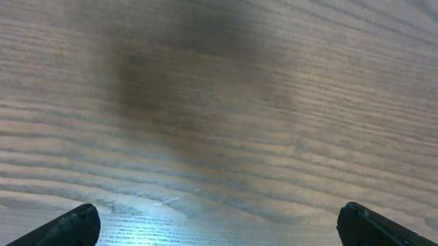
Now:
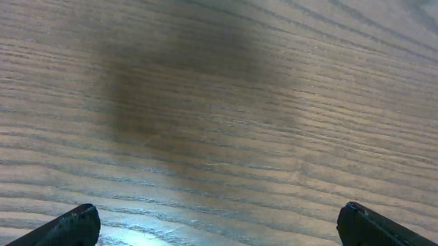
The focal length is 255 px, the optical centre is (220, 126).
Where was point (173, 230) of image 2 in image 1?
[178, 198]
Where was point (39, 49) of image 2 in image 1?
[53, 32]
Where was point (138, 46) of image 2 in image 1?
[144, 28]
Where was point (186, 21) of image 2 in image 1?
[188, 5]
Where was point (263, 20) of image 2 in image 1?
[261, 4]
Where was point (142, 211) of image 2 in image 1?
[150, 180]
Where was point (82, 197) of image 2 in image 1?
[95, 167]
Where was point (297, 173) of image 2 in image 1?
[293, 147]
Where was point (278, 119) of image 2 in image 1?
[275, 96]
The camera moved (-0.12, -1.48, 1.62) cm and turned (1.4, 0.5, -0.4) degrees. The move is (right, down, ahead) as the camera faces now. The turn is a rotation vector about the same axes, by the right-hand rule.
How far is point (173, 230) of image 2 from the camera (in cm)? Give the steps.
In image 1: (178, 198)
Lens distortion: small
Without the rotation = (178, 198) rotated by (-1.4, -0.5, 0.4) degrees = (175, 205)
Disparity in y = 205 − 230 = -25 px
Pixels from centre = 205 − 126 = 79 px
Depth = (focal length × move down − pixels from centre × move ahead) / disparity = (255 × (-1.48) − 79 × 1.62) / (-25) = (-377.4 − 127.98) / (-25) = -505.38 / (-25) = 20.2 cm
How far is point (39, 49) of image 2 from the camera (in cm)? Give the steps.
In image 1: (53, 32)
Lens distortion: small
Without the rotation = (53, 32) rotated by (-1.4, -0.5, 0.4) degrees = (52, 37)
Disparity in x = 52 − 39 = 13 px
Pixels from centre = 52 − 220 = -168 px
Depth = (focal length × move right − pixels from centre × move ahead) / disparity = (255 × (-0.12) − (-168) × 1.62) / 13 = (-30.6 − (-272.16)) / 13 = 241.56 / 13 = 18.6 cm
